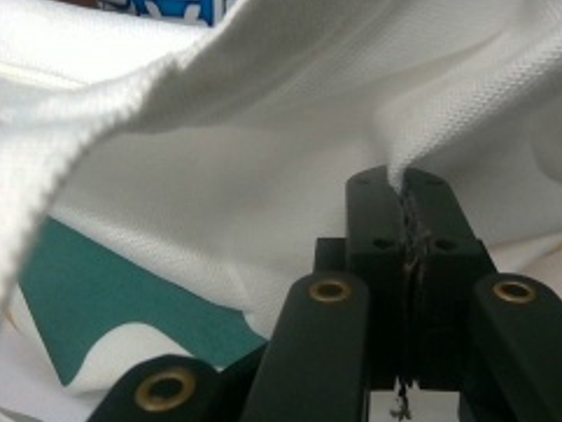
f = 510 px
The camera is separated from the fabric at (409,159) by 11.3 centimeters.
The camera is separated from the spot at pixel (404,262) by 7.9 centimeters.
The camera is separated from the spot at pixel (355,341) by 6.1 centimeters.
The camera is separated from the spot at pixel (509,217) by 15.3 centimeters.
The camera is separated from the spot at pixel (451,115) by 10.1 centimeters.
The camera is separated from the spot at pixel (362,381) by 5.6 centimeters.
